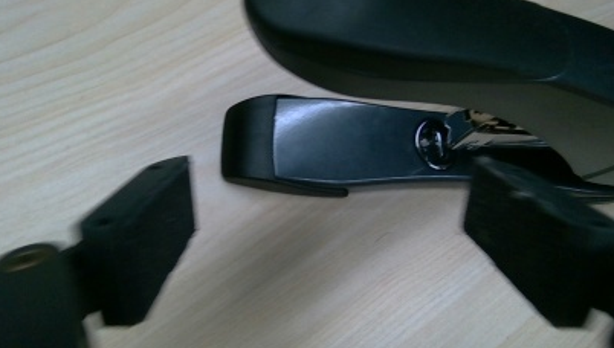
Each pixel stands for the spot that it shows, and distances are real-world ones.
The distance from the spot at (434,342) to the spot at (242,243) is 10.2 centimeters.
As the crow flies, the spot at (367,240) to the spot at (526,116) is 9.0 centimeters.
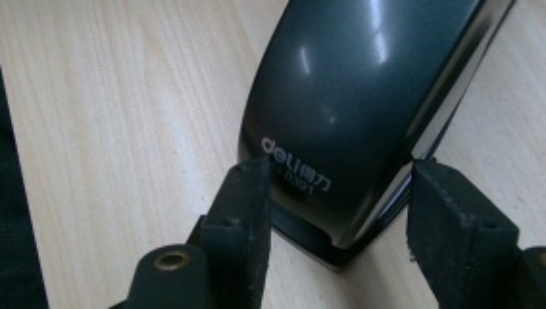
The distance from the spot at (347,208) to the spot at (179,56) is 10.4 centimeters.
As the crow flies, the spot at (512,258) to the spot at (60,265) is 15.6 centimeters.
